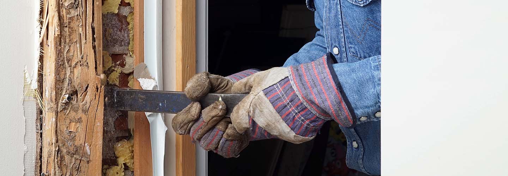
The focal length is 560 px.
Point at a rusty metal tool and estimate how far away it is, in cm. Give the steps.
Location: (161, 100)
Edges: (105, 99), (239, 101)
Span in the image = sqrt((239 - 105)**2 + (101 - 99)**2) = 134 px
Real span ~ 24.4 cm
Depth = focal length * real span / span in the image = 560 * 24.4 / 134 = 102.0 cm
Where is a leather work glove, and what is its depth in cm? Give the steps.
Location: (291, 102)
Edges: (232, 112), (343, 93)
Span in the image = sqrt((343 - 232)**2 + (112 - 93)**2) = 113 px
Real span ~ 18.5 cm
Depth = focal length * real span / span in the image = 560 * 18.5 / 113 = 91.7 cm
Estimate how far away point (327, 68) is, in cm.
88.7
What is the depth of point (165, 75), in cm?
114.5
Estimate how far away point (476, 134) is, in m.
0.630
